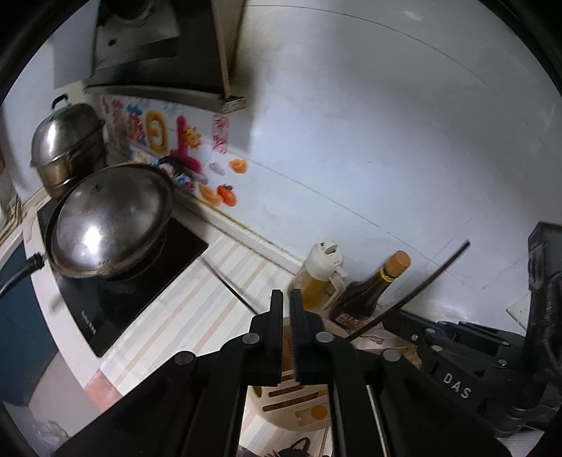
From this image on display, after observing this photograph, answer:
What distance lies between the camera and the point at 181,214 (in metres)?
0.564

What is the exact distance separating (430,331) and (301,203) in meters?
0.318

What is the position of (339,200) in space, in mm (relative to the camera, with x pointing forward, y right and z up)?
(348, 96, 65)

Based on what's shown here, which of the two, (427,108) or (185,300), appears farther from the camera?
(185,300)

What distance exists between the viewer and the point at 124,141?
0.584 m

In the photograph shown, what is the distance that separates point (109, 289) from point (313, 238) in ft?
1.585

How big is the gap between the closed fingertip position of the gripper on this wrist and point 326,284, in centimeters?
26.6

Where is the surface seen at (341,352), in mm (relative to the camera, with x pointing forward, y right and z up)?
(66, 21, -40)

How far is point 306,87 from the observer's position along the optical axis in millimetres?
251

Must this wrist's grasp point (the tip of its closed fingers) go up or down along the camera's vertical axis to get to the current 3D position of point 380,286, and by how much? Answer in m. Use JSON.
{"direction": "down", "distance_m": 0.048}

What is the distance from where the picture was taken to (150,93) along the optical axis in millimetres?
276

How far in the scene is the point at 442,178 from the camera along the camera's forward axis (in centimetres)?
23.2

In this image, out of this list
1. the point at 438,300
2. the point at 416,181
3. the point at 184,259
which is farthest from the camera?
the point at 184,259

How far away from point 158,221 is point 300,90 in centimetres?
34.0

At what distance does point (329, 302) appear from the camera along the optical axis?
1.283 ft

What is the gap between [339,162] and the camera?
305 millimetres

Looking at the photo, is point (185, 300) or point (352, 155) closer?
point (352, 155)

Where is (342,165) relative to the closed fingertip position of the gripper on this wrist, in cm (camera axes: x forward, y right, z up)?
(17.6, 9.2, 14.8)

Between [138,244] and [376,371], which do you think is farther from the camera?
[138,244]

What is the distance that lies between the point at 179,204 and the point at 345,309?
529 millimetres

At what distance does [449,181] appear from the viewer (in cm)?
22.7

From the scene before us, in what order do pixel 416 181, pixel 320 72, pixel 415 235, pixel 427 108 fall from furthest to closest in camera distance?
1. pixel 415 235
2. pixel 416 181
3. pixel 320 72
4. pixel 427 108

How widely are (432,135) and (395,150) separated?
6.2 cm

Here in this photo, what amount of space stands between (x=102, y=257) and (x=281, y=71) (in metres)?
0.428

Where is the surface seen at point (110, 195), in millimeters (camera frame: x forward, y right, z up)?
(315, -337, 86)

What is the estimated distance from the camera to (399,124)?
0.729ft

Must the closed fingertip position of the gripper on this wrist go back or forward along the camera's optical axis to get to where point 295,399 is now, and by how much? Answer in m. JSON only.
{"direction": "forward", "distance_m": 0.047}
